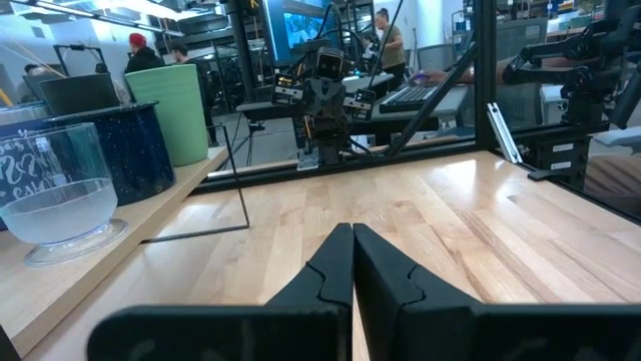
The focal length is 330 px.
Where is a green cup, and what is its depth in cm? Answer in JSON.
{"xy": [165, 84], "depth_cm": 38.5}
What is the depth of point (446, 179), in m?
0.624
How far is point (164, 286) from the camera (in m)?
0.434
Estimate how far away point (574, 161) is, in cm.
75.7
